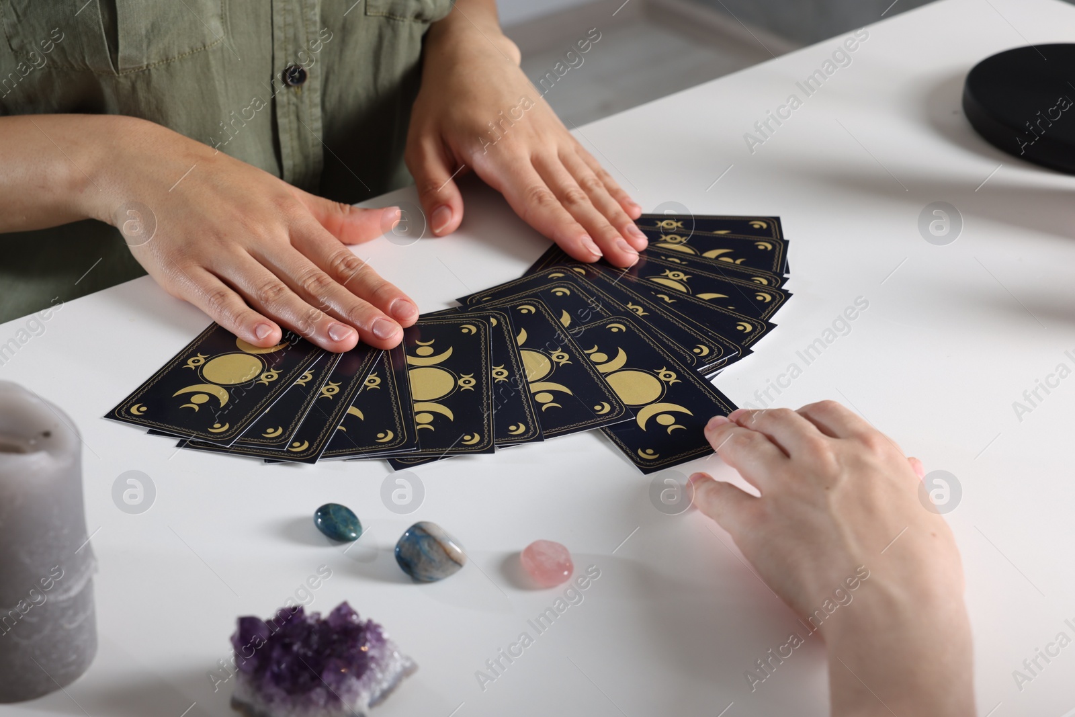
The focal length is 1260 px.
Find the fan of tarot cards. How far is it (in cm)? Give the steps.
Position in the image: (498, 365)
Opposite edges: (116, 418), (788, 295)
Size in pixels = sqrt((788 - 116)^2 + (418 - 295)^2) = 683 px
True size: about 29.0 cm
Distance = focal length * true size / size in pixels = 1260 * 29.0 / 683 = 53.5 cm
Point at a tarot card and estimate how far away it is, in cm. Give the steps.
Position in the image: (594, 308)
Opposite edges: (460, 299), (720, 351)
Size in pixels = sqrt((720 - 460)^2 + (351 - 299)^2) = 265 px
True size: about 12.2 cm
Distance = focal length * true size / size in pixels = 1260 * 12.2 / 265 = 58.0 cm
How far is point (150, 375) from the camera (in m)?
0.53
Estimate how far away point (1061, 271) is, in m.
0.60
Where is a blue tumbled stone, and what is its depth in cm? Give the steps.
Position in the image: (428, 553)
Opposite edges: (397, 542), (462, 566)
Size in pixels = sqrt((462 - 397)^2 + (566 - 542)^2) = 69 px
True size: about 2.5 cm
Distance = focal length * true size / size in pixels = 1260 * 2.5 / 69 = 45.7 cm
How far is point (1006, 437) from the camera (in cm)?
51.0
